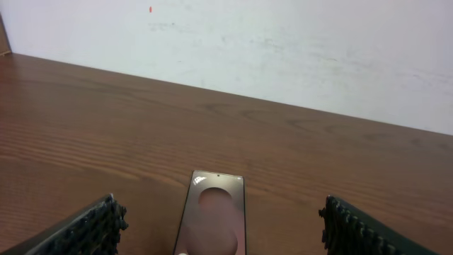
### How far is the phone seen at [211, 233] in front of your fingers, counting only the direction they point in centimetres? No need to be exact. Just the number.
12

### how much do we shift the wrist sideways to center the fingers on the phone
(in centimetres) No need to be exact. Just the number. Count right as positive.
-2

